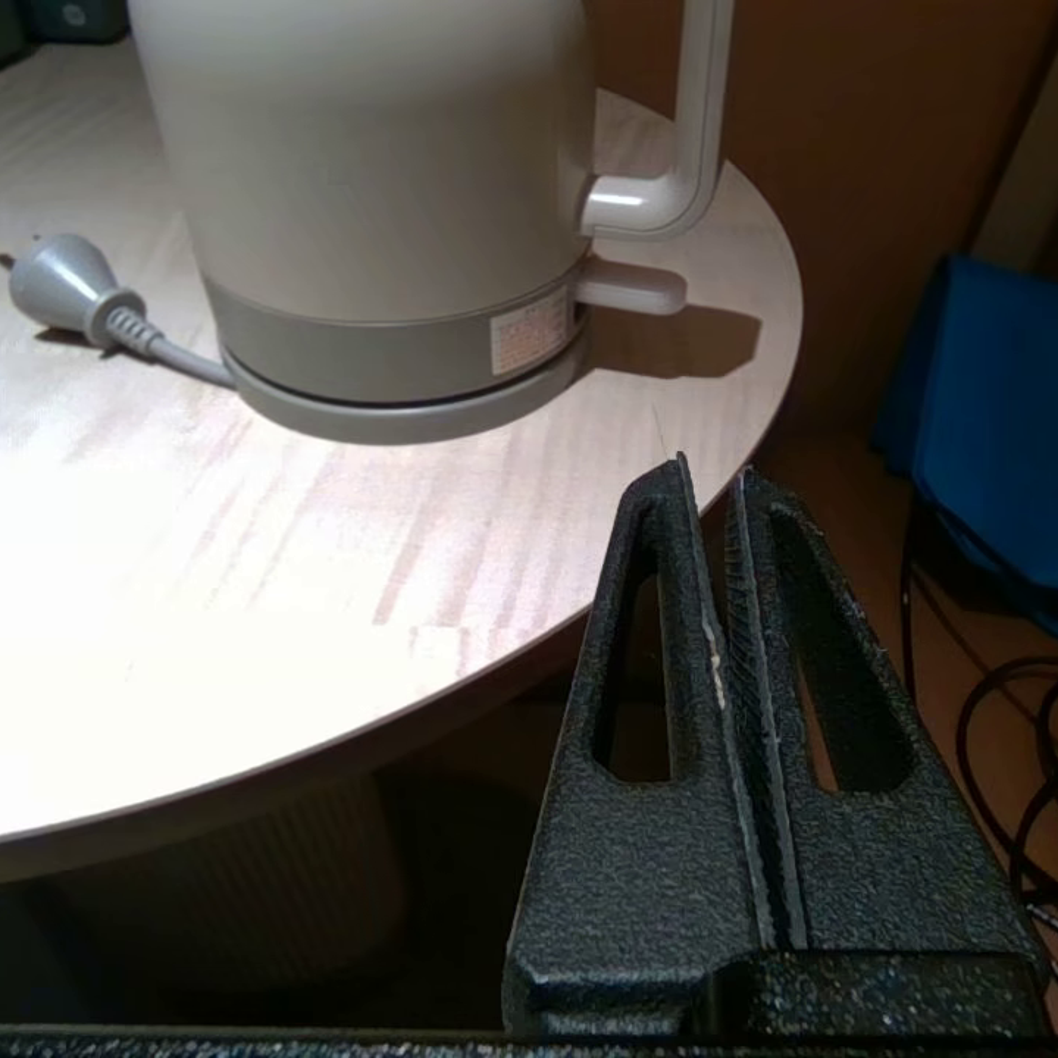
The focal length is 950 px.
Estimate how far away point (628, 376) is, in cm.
36.1
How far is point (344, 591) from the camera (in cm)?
27.8
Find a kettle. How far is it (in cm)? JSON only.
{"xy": [378, 122], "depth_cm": 25.4}
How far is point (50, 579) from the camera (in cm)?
27.8
